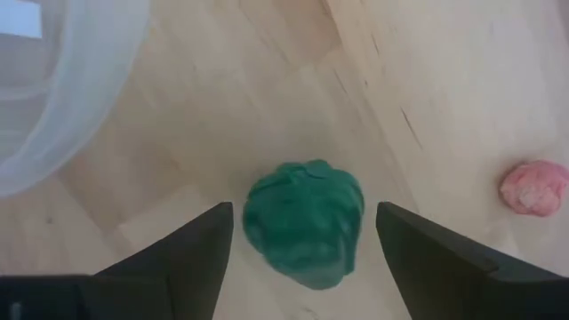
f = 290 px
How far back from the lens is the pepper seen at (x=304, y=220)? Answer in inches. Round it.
about 4in

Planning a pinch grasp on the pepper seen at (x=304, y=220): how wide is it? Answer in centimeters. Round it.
about 4cm

